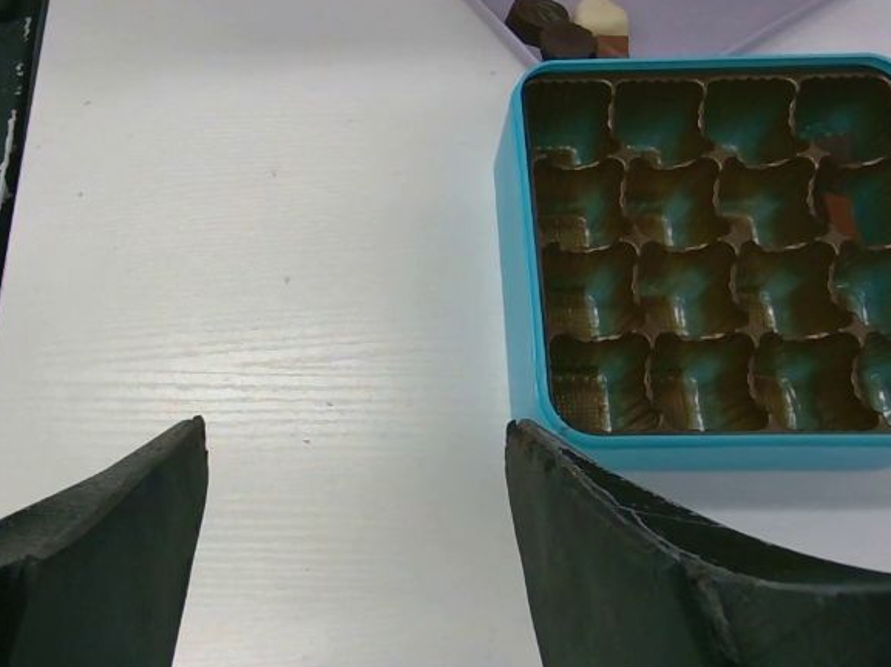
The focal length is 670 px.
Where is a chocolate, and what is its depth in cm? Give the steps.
Pixel: (567, 39)
Endpoints: (541, 41), (596, 39)
Size in pixels = sqrt((596 - 541)^2 + (41 - 39)^2) = 55 px
True size ≈ 3.1 cm
Depth = focal length * true size / size in pixels = 670 * 3.1 / 55 = 37.8 cm
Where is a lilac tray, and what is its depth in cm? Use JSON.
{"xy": [689, 19], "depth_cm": 38.5}
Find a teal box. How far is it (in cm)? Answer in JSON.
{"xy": [752, 328], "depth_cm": 27.8}
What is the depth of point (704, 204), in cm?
31.0
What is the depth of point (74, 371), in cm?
33.1
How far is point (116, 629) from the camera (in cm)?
9.3
